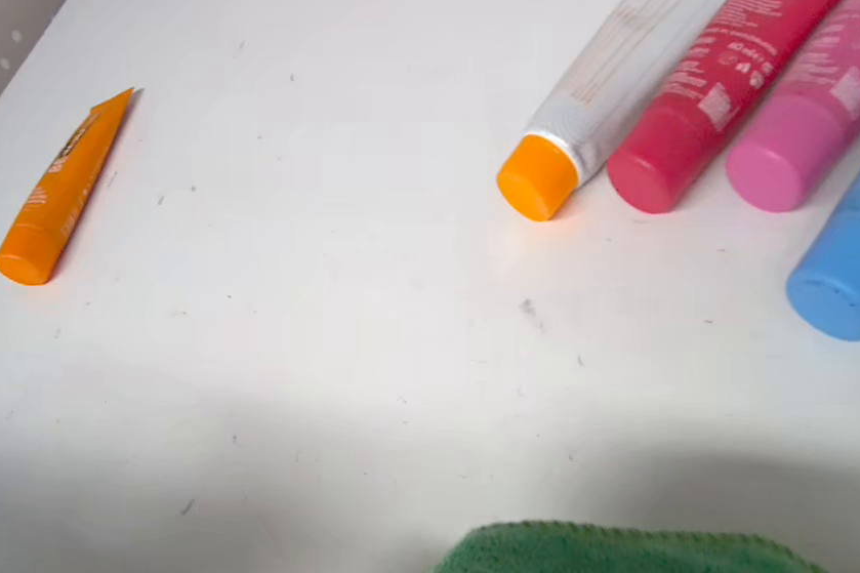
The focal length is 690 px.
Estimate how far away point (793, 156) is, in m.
0.216
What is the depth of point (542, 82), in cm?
30.8
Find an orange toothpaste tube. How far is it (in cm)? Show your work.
Pixel: (54, 204)
Endpoints: (15, 281), (103, 103)
Size in pixels = √((103 - 15)² + (281 - 103)²) = 199 px
Actual size ≈ 12.9 cm
Distance = focal length × actual size / size in pixels = 690 × 12.9 / 199 = 44.7 cm
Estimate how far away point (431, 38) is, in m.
0.356
